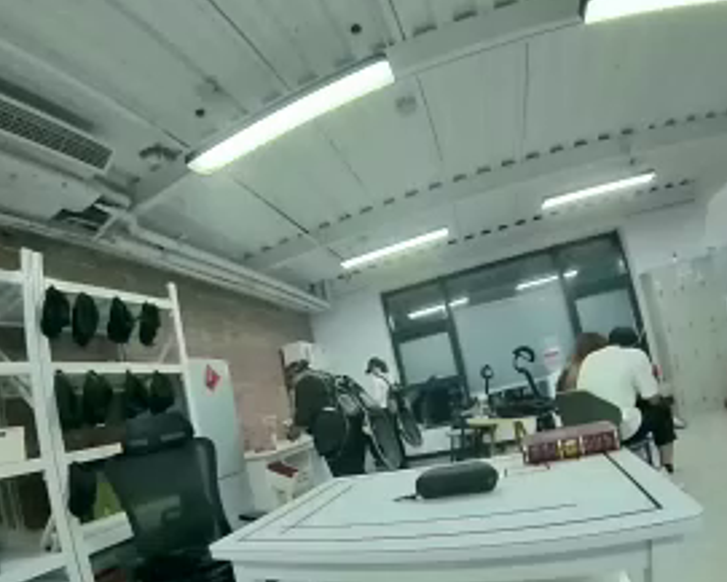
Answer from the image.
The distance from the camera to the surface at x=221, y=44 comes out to 2.00 m.
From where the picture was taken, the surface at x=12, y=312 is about 1.80 m away.
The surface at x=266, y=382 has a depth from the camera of 4.50 m.
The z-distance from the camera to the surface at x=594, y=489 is 0.59 m.
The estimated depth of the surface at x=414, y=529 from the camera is 0.58 m.
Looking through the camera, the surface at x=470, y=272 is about 5.56 m away.
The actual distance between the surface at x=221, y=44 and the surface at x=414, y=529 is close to 2.36 m.
